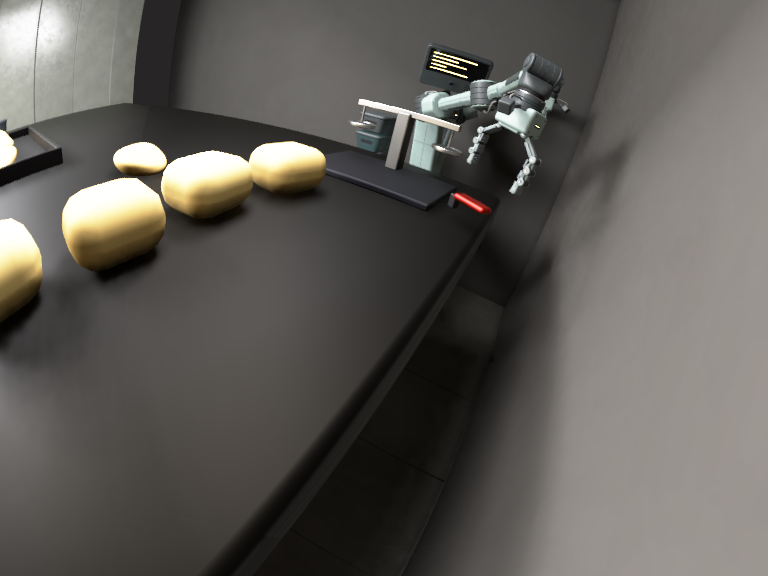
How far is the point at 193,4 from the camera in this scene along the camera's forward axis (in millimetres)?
1868

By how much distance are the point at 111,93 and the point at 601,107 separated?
3.113 meters

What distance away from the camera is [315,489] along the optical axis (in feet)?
0.812

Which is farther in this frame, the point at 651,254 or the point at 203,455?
the point at 651,254

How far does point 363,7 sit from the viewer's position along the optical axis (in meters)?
1.469

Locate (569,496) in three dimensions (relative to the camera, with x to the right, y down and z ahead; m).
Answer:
(0.208, 0.233, 0.275)

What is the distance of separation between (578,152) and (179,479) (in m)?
1.722

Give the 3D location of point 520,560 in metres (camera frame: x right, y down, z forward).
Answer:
(0.163, 0.325, 0.273)

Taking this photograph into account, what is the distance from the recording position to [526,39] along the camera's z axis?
4.027ft

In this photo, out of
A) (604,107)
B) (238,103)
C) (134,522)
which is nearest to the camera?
(134,522)

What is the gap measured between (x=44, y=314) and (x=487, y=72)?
1.404 m

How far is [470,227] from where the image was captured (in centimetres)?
67.5

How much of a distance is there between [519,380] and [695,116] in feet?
2.340

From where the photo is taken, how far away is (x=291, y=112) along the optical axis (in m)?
2.003

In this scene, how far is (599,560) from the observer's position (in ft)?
0.533

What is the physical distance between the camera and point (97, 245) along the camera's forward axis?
0.865 feet

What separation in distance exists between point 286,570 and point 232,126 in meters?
1.517

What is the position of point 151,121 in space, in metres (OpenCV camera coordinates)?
(-1.029, -0.737, 1.069)

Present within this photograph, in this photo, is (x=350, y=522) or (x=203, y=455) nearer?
(x=203, y=455)

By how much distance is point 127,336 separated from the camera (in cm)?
24.6

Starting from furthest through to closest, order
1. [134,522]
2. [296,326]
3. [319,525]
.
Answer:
[319,525] > [296,326] > [134,522]

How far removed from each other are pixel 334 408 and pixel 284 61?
2398 millimetres

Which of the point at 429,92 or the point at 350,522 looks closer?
the point at 350,522
